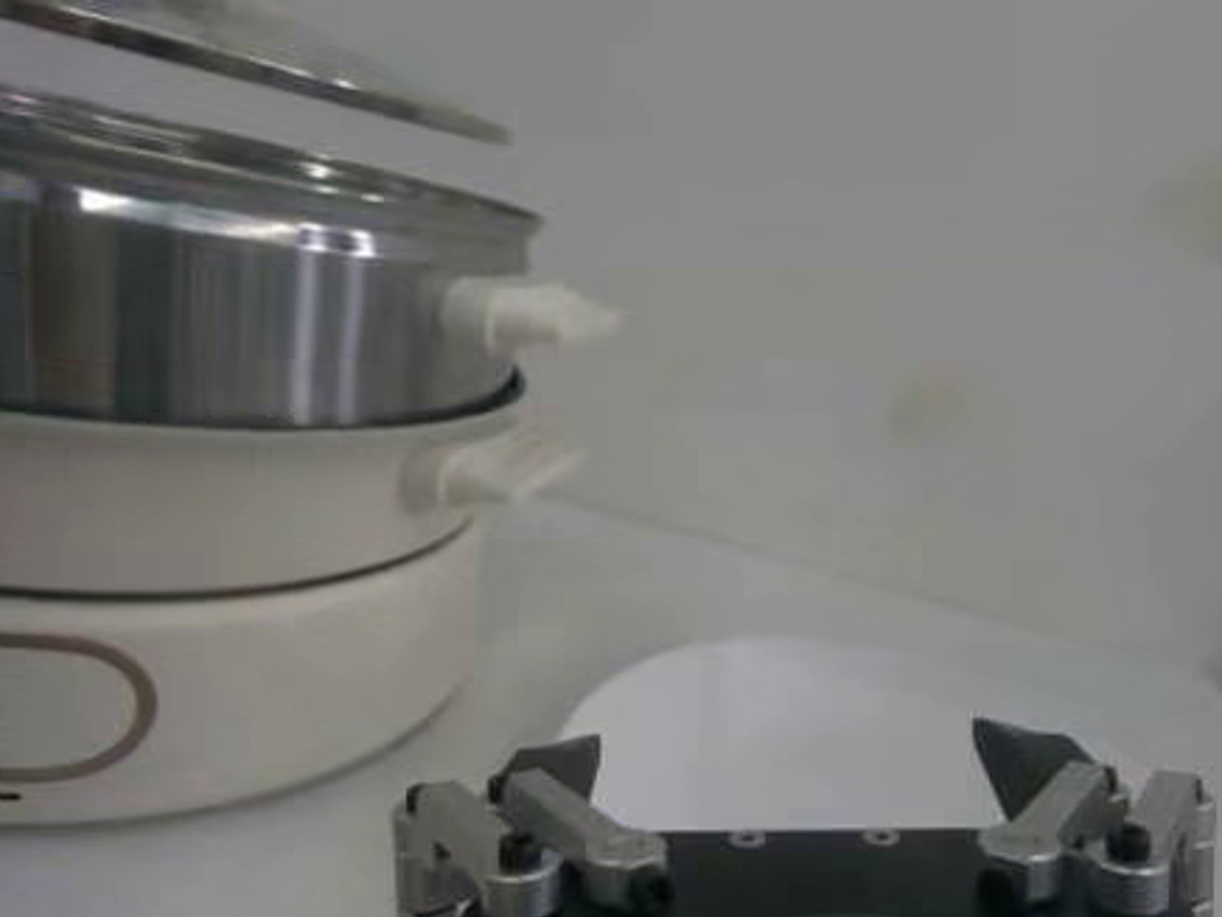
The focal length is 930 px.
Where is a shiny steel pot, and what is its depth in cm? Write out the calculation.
Position in the image: (116, 267)
Opposite edges: (150, 422), (198, 129)
Apparent size = √((198 - 150)² + (422 - 129)²) = 297 px
Actual size ≈ 8.3 cm
Depth = focal length · actual size / apparent size = 930 · 8.3 / 297 = 26.0 cm
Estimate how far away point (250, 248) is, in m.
0.263
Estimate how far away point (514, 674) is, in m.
0.471
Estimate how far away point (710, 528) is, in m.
0.716
